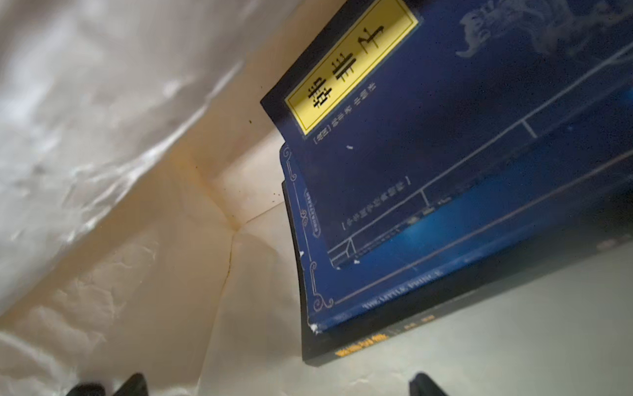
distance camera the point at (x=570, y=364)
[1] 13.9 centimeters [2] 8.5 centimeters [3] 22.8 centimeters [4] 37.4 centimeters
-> 1
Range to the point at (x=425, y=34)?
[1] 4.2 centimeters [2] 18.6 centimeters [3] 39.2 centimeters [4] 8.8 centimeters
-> 2
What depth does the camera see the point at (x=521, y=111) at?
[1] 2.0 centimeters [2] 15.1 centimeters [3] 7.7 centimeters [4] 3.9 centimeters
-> 2
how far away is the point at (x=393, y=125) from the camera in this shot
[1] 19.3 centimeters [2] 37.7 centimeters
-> 1
